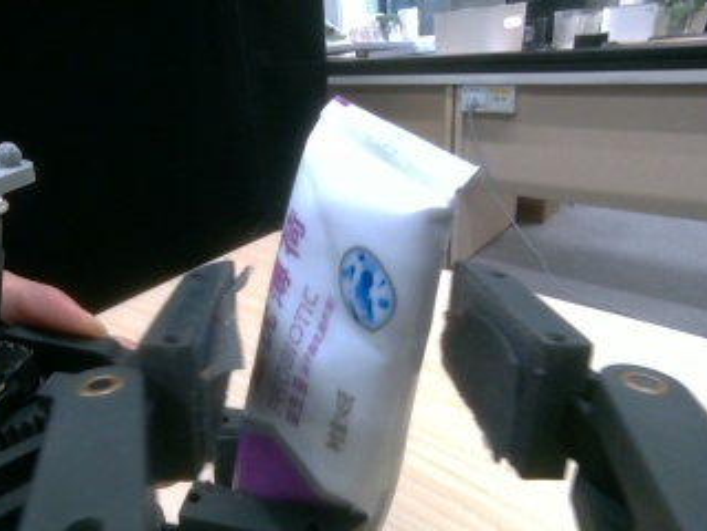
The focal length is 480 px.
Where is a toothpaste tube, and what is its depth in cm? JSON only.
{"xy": [381, 182], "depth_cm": 8.1}
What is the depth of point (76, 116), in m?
1.173
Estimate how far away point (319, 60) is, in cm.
128.5
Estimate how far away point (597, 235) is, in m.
2.007
